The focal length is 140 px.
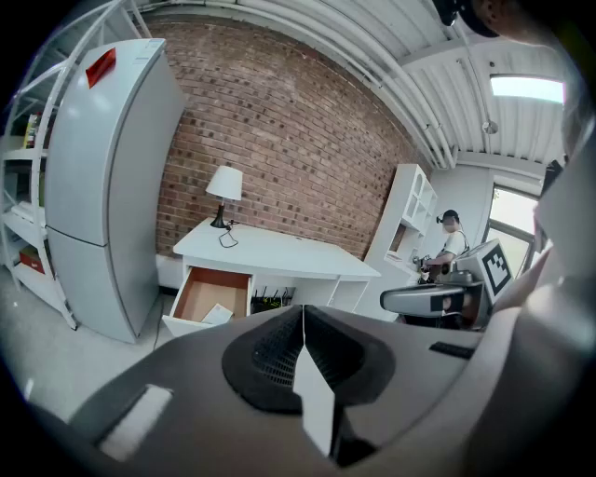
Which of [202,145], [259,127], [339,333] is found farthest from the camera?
[259,127]

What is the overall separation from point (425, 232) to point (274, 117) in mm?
2503

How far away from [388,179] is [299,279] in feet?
5.289

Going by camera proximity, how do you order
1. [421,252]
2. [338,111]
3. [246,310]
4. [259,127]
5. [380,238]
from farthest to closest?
[421,252] → [380,238] → [338,111] → [259,127] → [246,310]

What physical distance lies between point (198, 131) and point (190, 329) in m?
1.161

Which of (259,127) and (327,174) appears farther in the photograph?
(327,174)

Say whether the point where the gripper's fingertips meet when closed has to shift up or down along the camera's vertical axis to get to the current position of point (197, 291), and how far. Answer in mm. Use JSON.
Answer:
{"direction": "down", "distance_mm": 211}

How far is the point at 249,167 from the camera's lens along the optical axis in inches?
37.29

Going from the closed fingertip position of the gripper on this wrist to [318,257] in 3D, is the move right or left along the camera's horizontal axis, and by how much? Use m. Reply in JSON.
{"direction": "right", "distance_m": 0.106}

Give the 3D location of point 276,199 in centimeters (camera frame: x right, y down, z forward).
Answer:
(-20.3, -29.5, 110.8)

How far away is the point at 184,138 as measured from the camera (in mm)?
695

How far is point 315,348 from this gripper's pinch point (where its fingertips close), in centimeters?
3.8

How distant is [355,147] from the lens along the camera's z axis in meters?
1.226

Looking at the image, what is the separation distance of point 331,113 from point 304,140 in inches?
16.41

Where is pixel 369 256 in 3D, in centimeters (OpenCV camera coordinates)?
(84.9, 25.5, 165.0)

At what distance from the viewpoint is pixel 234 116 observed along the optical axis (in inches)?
30.66

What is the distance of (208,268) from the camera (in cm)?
58.2

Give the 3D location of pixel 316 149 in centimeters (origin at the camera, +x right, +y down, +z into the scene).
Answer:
(12.8, -74.4, 109.2)

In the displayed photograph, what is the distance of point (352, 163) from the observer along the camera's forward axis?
1271 mm

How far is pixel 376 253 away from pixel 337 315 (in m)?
1.724

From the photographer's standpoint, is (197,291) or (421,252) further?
(421,252)

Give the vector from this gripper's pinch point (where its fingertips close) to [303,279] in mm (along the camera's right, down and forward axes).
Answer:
(9, 331, 1123)

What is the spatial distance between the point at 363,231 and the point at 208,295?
1634 mm

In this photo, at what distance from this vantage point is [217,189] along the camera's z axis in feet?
2.248

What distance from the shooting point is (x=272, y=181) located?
104.8 centimetres

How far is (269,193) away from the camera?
3.513ft

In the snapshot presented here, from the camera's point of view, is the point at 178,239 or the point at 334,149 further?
the point at 334,149
